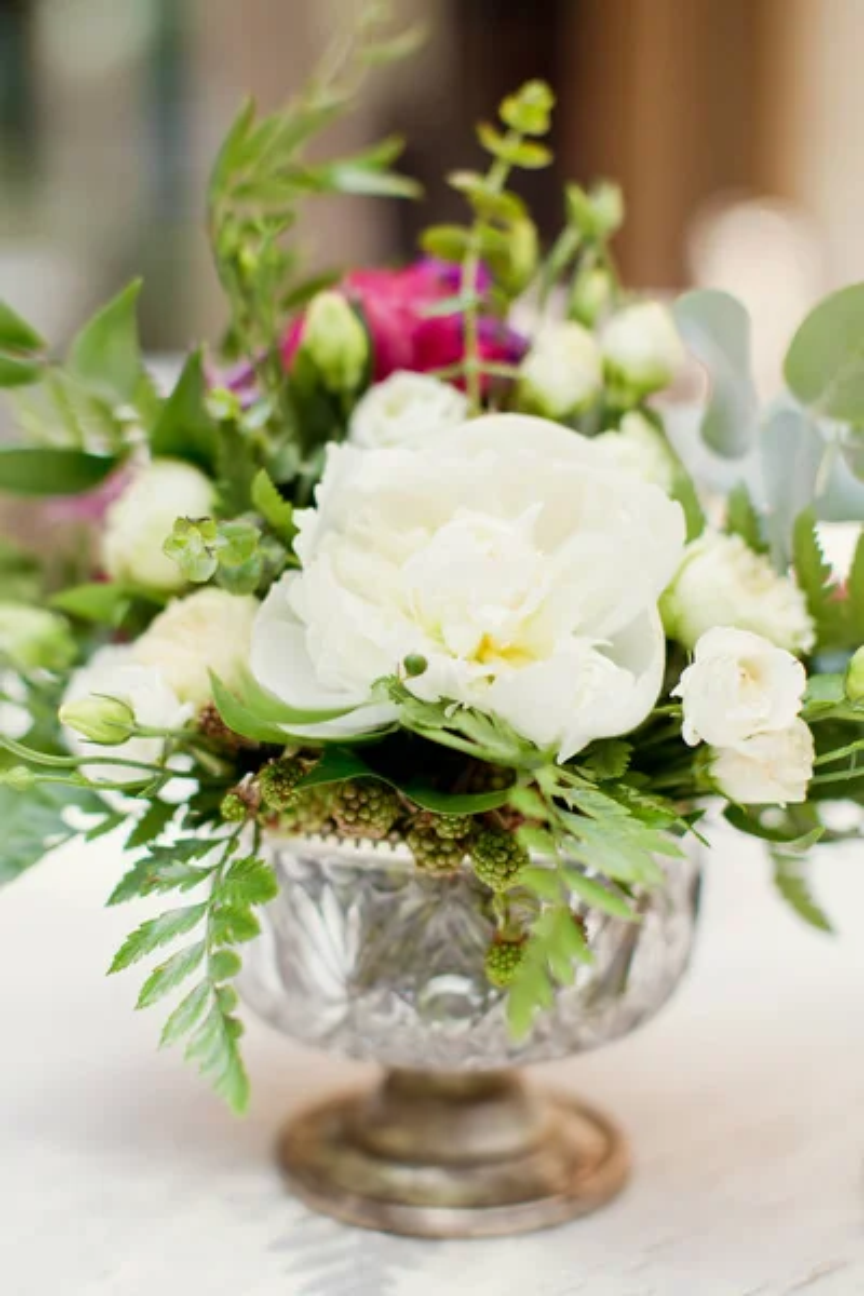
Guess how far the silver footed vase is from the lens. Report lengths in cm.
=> The depth is 79.4 centimetres.
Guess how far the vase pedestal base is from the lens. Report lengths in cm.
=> The depth is 84.4 centimetres.
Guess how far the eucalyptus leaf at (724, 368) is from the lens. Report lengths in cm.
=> The depth is 81.9 centimetres.
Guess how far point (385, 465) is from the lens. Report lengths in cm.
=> The depth is 72.6 centimetres.
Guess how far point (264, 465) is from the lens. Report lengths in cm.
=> The depth is 81.4 centimetres.
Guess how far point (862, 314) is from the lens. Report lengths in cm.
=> The depth is 77.8 centimetres.
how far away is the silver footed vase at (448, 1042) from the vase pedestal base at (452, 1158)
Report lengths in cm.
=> Best guess: 6.8 centimetres.
